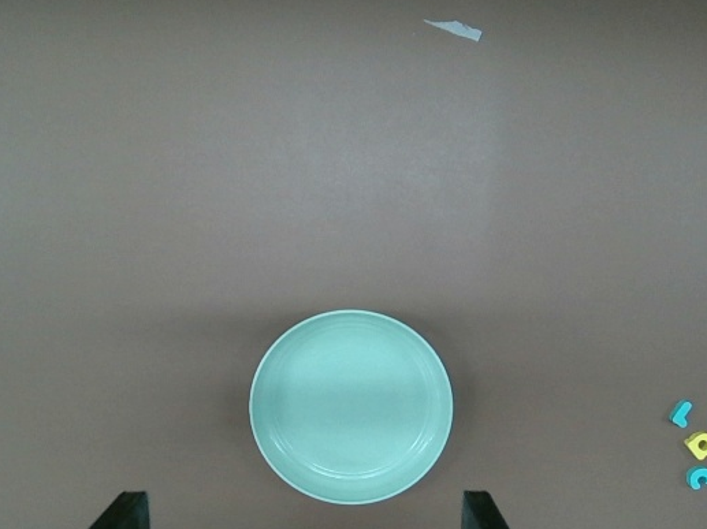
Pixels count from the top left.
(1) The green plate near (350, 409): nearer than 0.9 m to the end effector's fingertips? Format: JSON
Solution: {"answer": true}
